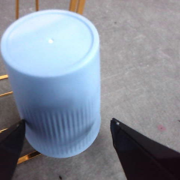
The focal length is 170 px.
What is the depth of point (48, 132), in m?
0.120
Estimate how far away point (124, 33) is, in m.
0.389
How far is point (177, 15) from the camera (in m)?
0.489
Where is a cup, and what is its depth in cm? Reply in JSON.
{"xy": [55, 75], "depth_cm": 8.5}
